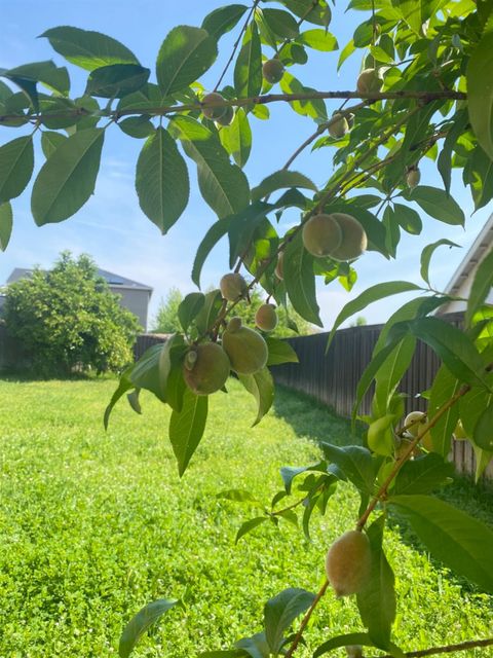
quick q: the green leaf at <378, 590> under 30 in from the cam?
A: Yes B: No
A
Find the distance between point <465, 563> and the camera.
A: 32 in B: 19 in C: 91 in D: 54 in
B
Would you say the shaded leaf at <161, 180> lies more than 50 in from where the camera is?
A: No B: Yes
A
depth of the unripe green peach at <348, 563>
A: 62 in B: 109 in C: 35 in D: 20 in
D
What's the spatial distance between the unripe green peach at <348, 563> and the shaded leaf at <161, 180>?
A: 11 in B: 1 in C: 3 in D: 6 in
A
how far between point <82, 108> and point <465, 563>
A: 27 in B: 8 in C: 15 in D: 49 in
C
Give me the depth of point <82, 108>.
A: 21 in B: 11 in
A
